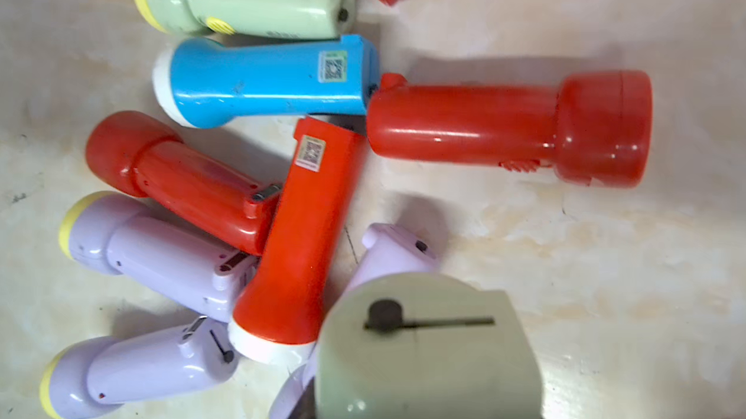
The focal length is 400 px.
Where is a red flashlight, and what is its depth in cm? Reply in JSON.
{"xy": [580, 126], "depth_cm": 15.6}
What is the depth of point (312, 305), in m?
0.207
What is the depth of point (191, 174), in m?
0.225
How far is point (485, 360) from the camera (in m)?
0.063
